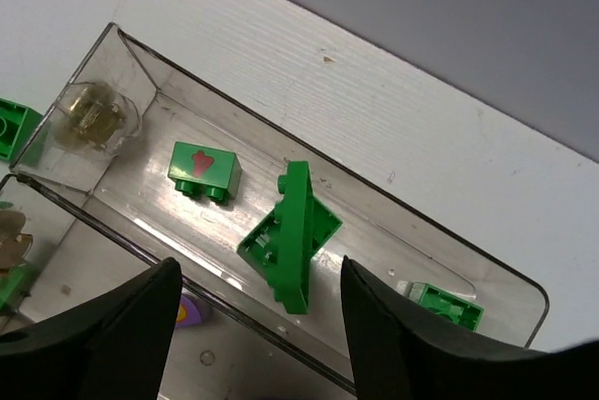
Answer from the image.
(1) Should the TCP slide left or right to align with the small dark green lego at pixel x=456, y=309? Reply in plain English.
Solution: The lateral correction needed for the small dark green lego at pixel x=456, y=309 is to the right.
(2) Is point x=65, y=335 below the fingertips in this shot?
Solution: Yes.
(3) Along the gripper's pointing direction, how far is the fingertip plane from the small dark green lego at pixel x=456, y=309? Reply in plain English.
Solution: Moving straight along its axis, the tool tip reaches the level of the small dark green lego at pixel x=456, y=309 after 13 millimeters.
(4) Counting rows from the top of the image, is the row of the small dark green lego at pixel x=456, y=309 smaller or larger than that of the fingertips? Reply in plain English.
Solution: The row number is larger for the small dark green lego at pixel x=456, y=309.
